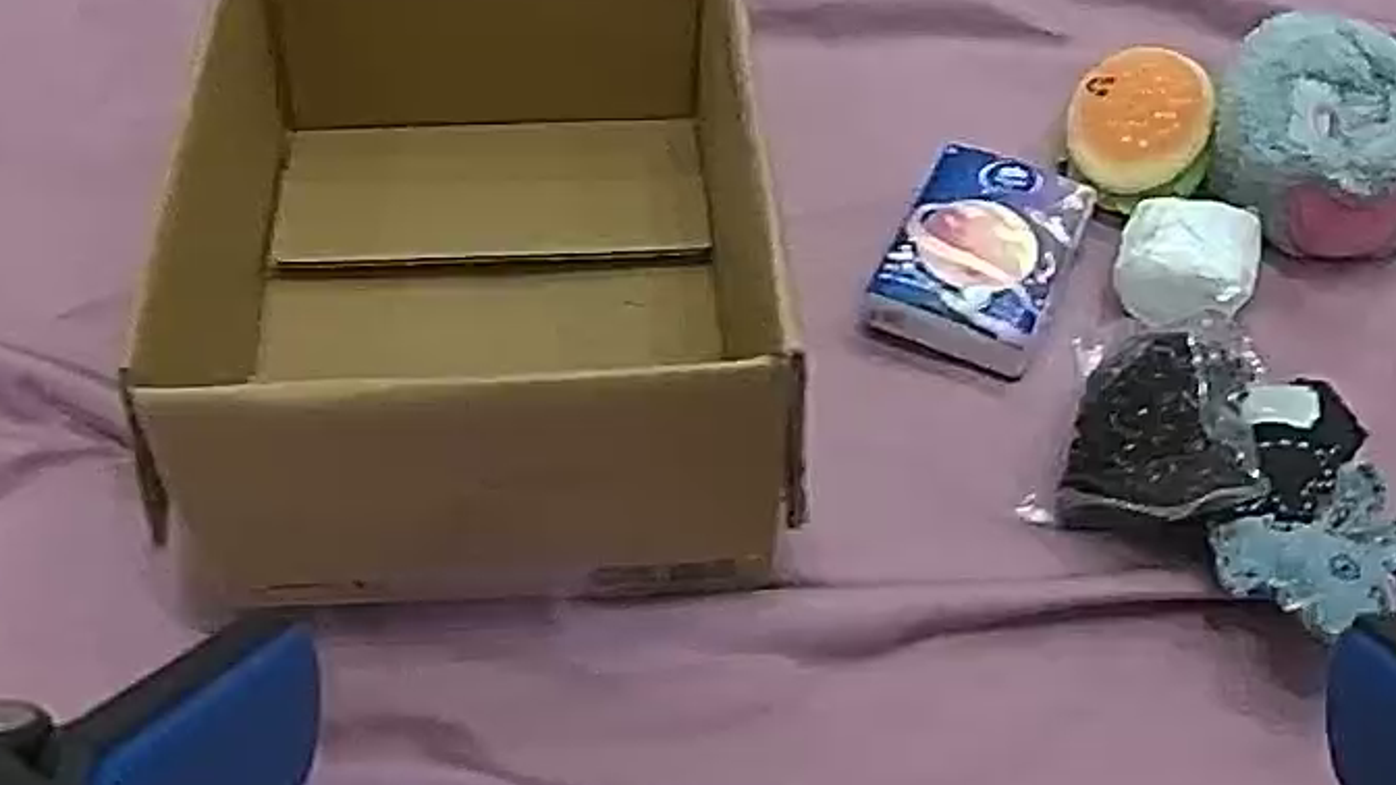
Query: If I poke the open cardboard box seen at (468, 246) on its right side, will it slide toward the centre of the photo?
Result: no
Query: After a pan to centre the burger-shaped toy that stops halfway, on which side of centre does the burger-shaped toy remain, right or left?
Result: right
